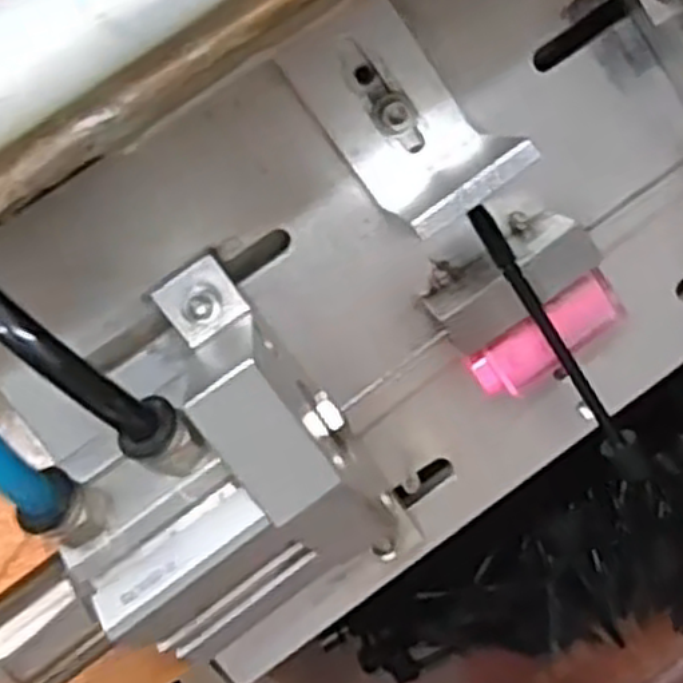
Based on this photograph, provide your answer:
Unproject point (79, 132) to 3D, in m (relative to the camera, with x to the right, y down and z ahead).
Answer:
(-0.055, -0.045, 0.206)

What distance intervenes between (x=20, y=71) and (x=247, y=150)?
0.10 meters

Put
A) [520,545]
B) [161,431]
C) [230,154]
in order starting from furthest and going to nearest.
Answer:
[520,545], [230,154], [161,431]

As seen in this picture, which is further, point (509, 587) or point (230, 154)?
point (509, 587)

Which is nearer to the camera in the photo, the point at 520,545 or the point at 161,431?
the point at 161,431

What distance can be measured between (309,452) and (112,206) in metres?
0.10

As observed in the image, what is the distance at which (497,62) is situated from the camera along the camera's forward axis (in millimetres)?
283

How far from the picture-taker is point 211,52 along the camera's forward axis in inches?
7.94

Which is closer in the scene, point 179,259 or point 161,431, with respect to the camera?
point 161,431

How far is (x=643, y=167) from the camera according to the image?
0.957 feet

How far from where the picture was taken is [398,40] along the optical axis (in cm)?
27.2

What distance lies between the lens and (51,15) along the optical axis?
0.19m

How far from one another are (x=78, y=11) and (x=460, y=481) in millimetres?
187

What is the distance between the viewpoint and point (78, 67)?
19.2cm

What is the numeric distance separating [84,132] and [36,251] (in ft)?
0.30

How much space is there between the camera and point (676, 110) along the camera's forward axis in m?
0.29

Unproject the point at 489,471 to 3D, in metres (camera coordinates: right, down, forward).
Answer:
(0.048, 0.041, 0.312)

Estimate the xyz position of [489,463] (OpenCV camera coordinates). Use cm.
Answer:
(4.8, 3.8, 31.1)

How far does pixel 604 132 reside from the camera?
0.949 feet

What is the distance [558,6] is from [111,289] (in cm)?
15.9

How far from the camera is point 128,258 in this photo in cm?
29.2

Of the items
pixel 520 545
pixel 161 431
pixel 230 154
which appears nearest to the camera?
pixel 161 431

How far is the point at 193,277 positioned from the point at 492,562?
29.0 centimetres
